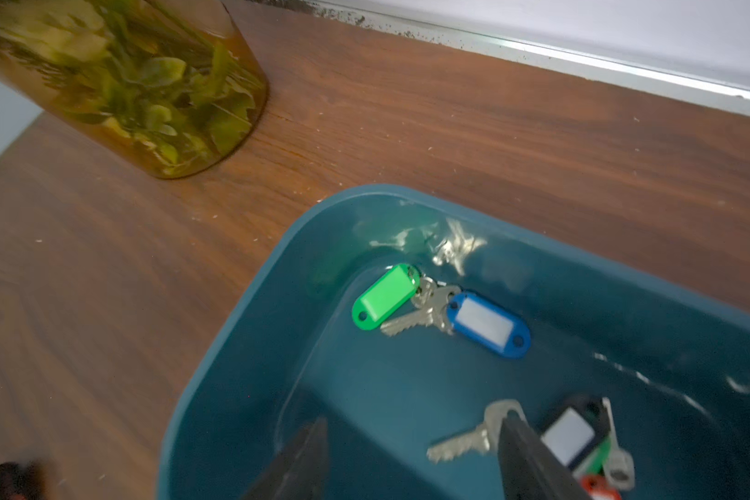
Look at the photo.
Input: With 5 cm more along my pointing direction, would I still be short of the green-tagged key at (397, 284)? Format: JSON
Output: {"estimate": true}
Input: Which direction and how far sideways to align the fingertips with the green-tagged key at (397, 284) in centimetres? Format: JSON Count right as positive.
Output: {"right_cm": -0.1}
